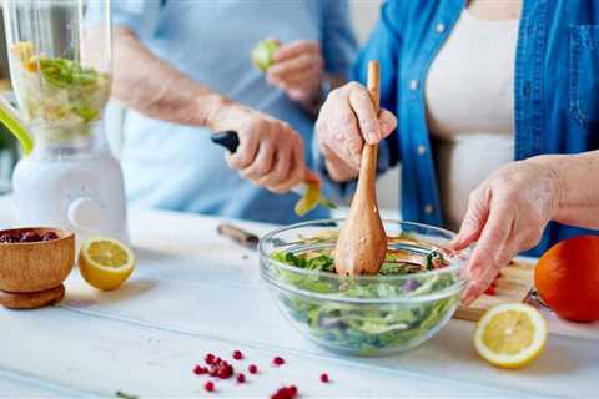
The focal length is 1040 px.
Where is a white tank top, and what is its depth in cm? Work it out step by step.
Pixel: (472, 107)
Opposite edges: (454, 227), (484, 20)
Span in pixels = sqrt((484 - 454)**2 + (227 - 20)**2) = 209 px
Physical span ~ 31.6 cm
Depth = focal length * physical span / span in pixels = 1040 * 31.6 / 209 = 157.2 cm
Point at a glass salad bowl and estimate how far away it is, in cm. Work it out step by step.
Pixel: (365, 299)
Opposite edges: (265, 279), (459, 294)
Span in pixels = sqrt((459 - 265)**2 + (294 - 279)**2) = 195 px
Physical span ~ 20.5 cm
Depth = focal length * physical span / span in pixels = 1040 * 20.5 / 195 = 109.3 cm
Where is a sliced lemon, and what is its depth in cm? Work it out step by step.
Pixel: (511, 334)
Opposite edges: (474, 346), (545, 324)
Span in pixels = sqrt((545 - 474)**2 + (346 - 324)**2) = 74 px
Physical span ~ 7.9 cm
Depth = focal length * physical span / span in pixels = 1040 * 7.9 / 74 = 111.0 cm
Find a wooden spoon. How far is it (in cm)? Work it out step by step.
Pixel: (365, 211)
Opposite edges: (357, 273), (377, 61)
Span in pixels = sqrt((377 - 357)**2 + (273 - 61)**2) = 213 px
Physical span ~ 23.7 cm
Depth = focal length * physical span / span in pixels = 1040 * 23.7 / 213 = 115.7 cm
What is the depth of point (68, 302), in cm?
127.6
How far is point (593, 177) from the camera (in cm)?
118.6
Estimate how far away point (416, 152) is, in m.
1.657
